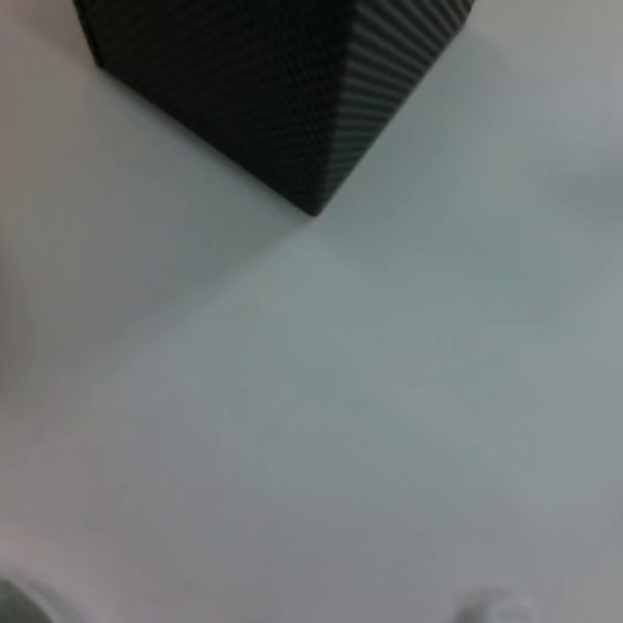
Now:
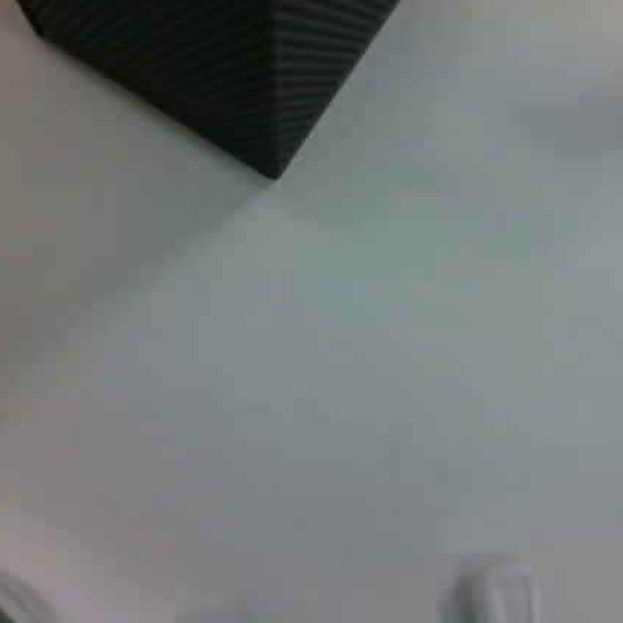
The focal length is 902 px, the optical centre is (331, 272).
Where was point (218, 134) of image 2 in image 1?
[265, 170]
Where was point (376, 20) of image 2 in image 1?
[419, 73]
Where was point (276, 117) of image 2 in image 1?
[328, 158]
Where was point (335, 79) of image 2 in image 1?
[379, 125]
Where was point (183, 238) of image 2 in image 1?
[224, 266]
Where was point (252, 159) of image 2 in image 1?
[295, 196]
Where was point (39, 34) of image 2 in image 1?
[100, 66]
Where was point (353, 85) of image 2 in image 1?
[392, 132]
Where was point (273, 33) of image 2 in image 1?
[342, 80]
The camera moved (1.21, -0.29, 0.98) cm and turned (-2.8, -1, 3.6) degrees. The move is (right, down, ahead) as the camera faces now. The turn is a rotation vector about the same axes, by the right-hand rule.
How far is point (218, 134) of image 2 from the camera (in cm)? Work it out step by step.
Same point in image 1: (265, 170)
Lens distortion: small
With the camera's turn undone = (265, 170) rotated by (2.8, 1, -3.6) degrees = (273, 129)
Parallax in x = 273 - 218 = 55 px
Pixels from centre = 273 - 331 = -58 px
Depth = (focal length · move right - pixels from centre · move ahead) / parallax = (902 · 1.21 - (-58) · 0.98) / 55 = (1091.42 - (-56.84)) / 55 = 1148.26 / 55 = 20.9 cm
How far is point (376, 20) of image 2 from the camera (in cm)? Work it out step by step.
Same point in image 1: (419, 73)
Lens distortion: small
With the camera's turn undone = (419, 73) rotated by (2.8, 1, -3.6) degrees = (422, 20)
Parallax in x = 422 - 376 = 46 px
Pixels from centre = 422 - 331 = 91 px
Depth = (focal length · move right - pixels from centre · move ahead) / parallax = (902 · 1.21 - 91 · 0.98) / 46 = (1091.42 - 89.18) / 46 = 1002.24 / 46 = 21.8 cm
